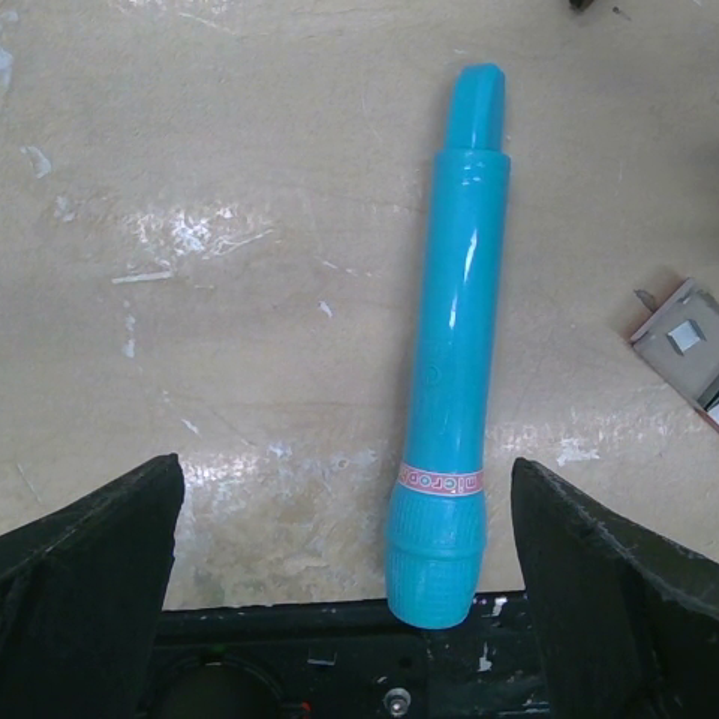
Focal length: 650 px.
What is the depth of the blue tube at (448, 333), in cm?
26.9
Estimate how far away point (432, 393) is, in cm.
26.5
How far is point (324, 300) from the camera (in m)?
0.289
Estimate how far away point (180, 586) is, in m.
0.309
